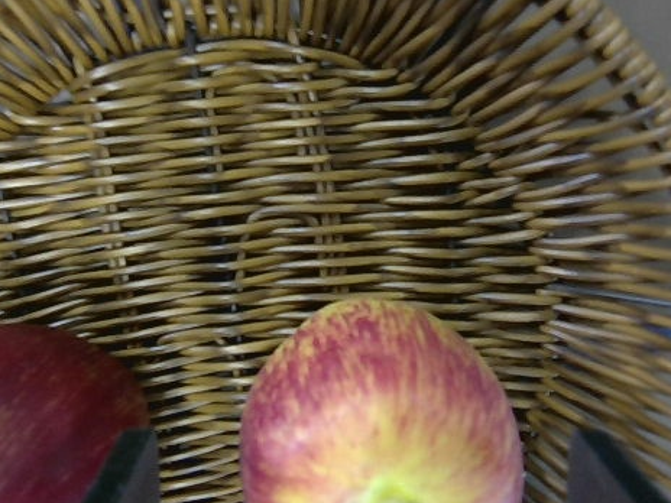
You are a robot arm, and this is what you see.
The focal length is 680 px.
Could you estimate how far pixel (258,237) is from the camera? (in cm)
21.2 cm.
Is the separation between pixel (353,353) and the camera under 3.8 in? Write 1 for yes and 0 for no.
0
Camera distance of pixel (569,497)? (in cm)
Close to 14.2 cm.
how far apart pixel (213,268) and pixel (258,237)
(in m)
Looks like 0.017 m.
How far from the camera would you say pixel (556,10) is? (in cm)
It's 15.7 cm away.
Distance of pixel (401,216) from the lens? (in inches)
Pixel (401,216) sits about 8.2 in away.
